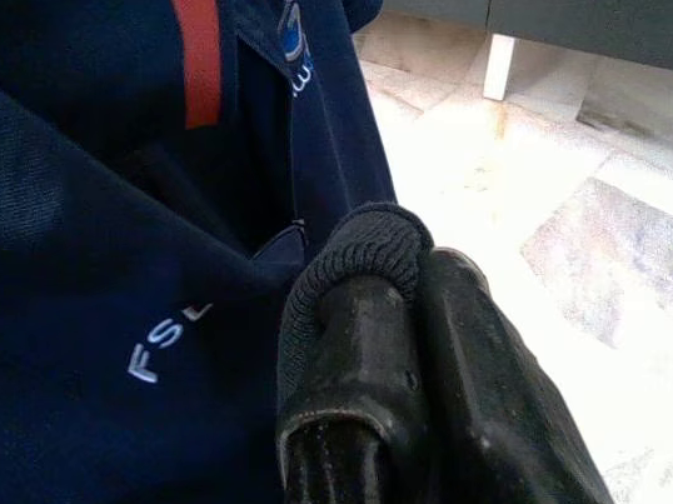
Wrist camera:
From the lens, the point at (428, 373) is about 0.066 m away.
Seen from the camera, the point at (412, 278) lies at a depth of 0.080 m.
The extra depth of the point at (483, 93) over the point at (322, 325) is 0.952 m.
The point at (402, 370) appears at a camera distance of 0.062 m.
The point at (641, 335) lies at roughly 0.746 m from the camera.
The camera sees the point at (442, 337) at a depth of 0.067 m.
